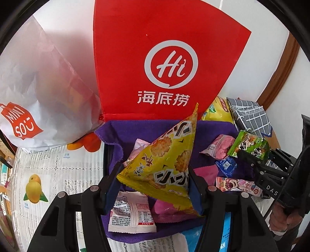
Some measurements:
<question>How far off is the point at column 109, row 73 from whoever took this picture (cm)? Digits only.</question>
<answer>14.9</answer>
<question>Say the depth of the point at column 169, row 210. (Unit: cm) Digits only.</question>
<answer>14.2</answer>
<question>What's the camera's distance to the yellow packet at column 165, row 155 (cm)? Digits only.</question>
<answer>9.1</answer>
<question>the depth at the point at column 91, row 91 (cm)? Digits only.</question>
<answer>21.4</answer>
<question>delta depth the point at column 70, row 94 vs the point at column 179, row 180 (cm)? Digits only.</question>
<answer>6.0</answer>
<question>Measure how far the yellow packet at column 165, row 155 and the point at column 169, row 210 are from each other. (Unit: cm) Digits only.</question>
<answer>10.4</answer>
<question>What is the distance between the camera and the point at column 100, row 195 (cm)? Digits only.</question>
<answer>7.0</answer>
